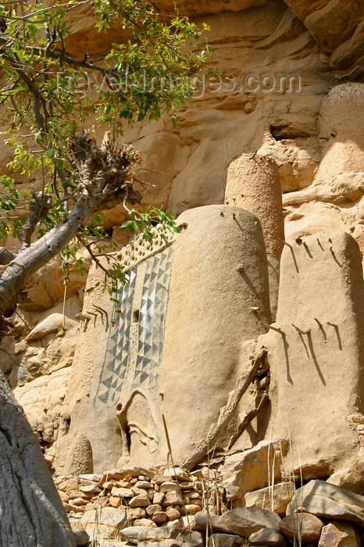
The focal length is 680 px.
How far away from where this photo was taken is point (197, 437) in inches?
326

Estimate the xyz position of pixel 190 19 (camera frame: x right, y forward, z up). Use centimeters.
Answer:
(21, 1723, 643)

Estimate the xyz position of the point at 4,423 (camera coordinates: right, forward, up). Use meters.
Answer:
(-1.19, 4.56, -1.01)

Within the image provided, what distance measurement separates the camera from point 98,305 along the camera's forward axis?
1211cm

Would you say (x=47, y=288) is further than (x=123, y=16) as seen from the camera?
Yes

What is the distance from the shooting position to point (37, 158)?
28.4ft

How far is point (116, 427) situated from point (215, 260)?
3.04 meters

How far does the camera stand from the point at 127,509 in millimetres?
6141

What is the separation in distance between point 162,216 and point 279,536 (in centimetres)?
334

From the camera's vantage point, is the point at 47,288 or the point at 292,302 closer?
the point at 292,302

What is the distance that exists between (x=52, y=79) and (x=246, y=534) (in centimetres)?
666

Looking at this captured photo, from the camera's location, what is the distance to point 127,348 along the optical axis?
429 inches

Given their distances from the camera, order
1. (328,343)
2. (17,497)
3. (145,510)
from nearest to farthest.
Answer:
1. (17,497)
2. (145,510)
3. (328,343)

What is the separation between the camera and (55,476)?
9578 mm

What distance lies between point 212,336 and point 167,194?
320 inches

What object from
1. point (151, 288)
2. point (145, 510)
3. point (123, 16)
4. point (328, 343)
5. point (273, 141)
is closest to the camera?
point (145, 510)

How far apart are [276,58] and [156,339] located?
9556 mm

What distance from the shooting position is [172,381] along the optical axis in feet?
29.7

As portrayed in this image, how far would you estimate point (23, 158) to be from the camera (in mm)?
8445

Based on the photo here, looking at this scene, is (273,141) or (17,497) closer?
(17,497)

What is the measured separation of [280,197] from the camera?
12219 millimetres

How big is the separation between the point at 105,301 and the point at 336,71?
8.52 meters

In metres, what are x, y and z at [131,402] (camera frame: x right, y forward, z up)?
(-0.75, 10.07, -1.92)
